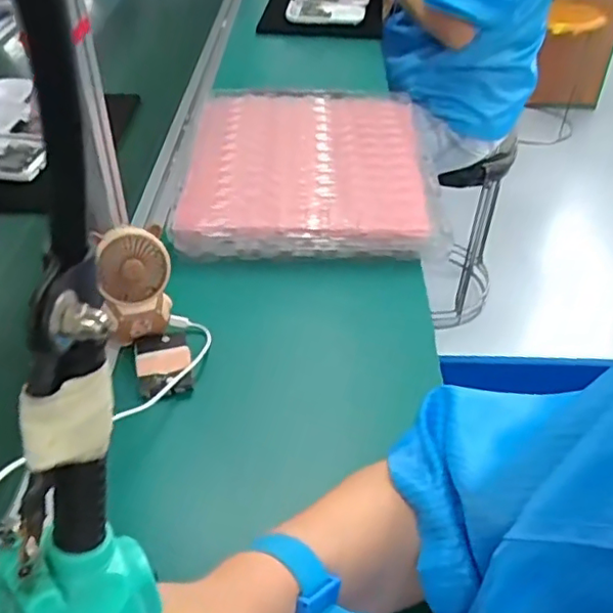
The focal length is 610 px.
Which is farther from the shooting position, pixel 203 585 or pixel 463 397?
pixel 463 397

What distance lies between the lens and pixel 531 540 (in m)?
0.252

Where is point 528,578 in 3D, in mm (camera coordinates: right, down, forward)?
(95, 117, 259)

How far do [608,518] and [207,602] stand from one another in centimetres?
15.7

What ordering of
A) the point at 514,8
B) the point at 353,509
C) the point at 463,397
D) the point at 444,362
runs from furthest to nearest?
the point at 514,8, the point at 444,362, the point at 463,397, the point at 353,509

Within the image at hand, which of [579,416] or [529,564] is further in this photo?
[579,416]

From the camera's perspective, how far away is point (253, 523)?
27.54 inches

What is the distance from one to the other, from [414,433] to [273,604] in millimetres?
178

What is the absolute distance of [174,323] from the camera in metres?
0.579

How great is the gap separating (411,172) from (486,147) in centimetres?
65.2

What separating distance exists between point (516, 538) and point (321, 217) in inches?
18.69

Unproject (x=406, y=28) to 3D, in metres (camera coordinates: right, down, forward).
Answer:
(0.182, -0.509, 1.181)

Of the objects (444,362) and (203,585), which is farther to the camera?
(444,362)

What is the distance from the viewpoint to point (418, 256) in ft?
2.220

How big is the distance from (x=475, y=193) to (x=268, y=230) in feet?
3.091

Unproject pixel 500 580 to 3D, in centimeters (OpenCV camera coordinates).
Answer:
(8.6, 12.2, 26.8)

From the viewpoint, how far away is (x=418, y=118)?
1.265 metres

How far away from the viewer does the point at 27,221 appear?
29.64 inches

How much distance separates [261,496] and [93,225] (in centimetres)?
35.8

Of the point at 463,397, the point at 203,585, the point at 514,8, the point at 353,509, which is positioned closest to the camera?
the point at 203,585

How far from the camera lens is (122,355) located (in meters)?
0.547

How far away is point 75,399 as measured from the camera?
0.370 feet

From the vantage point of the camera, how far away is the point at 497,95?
1275mm
